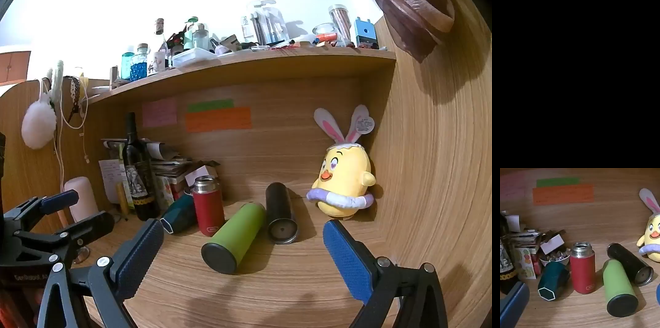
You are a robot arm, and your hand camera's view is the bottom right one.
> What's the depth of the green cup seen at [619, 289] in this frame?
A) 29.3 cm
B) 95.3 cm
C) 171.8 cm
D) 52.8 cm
A
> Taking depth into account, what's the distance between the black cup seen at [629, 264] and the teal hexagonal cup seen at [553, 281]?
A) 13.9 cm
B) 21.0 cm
B
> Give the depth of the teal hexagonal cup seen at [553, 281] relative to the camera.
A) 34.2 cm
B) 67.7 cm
A
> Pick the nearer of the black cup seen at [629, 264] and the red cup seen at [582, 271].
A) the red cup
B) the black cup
A
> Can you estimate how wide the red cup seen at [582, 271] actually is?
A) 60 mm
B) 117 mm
A
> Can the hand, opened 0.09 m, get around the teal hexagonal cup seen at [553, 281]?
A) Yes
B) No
A
